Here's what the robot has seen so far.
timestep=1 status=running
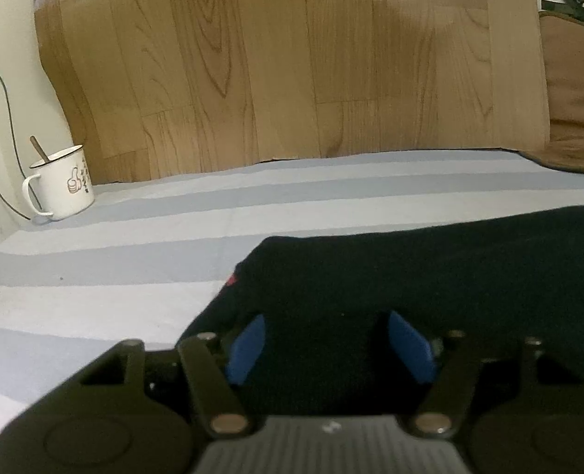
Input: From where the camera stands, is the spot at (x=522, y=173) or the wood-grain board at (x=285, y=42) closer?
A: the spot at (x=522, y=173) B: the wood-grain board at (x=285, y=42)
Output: A
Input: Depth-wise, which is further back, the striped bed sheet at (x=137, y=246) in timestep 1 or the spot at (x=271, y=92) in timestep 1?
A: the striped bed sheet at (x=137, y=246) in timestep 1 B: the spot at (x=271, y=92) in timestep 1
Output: B
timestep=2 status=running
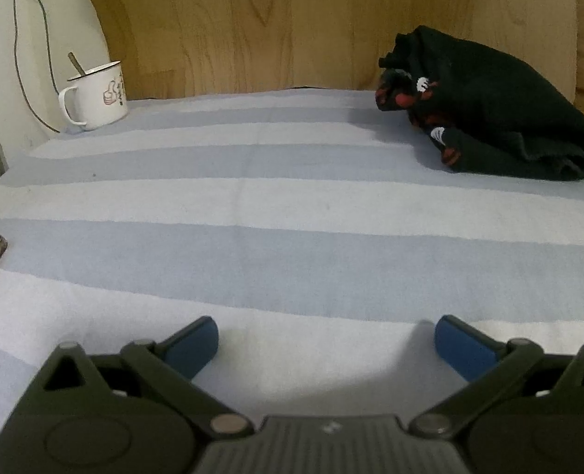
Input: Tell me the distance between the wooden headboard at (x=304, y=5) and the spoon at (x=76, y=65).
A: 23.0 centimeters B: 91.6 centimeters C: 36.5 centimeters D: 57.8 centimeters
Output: C
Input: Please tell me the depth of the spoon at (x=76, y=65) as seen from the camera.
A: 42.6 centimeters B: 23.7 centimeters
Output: A
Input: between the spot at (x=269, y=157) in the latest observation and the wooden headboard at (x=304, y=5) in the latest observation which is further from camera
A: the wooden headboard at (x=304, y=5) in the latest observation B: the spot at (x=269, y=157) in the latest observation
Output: A
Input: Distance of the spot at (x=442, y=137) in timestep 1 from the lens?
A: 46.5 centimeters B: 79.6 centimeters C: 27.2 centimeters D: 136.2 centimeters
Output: A
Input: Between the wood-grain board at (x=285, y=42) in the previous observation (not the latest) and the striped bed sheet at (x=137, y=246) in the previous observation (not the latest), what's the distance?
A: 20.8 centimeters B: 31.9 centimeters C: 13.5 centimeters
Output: B
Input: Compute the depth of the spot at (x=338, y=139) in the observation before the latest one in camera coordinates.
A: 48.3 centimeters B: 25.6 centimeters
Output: A
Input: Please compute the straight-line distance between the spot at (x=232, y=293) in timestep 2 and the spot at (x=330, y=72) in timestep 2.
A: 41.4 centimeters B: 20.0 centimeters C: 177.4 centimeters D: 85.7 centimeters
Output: A
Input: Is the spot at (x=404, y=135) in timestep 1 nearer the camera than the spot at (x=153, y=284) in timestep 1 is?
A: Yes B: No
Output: B
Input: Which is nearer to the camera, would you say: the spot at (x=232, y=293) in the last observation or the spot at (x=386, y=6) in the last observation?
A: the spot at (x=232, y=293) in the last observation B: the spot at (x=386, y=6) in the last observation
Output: A
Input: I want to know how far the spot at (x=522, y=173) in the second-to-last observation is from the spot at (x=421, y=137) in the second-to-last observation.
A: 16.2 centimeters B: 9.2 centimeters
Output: A
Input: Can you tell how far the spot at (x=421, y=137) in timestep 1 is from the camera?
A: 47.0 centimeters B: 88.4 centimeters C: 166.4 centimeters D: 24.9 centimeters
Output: A
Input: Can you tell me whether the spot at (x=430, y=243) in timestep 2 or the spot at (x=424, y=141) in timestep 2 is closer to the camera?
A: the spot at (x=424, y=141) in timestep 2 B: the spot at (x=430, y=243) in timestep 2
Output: B
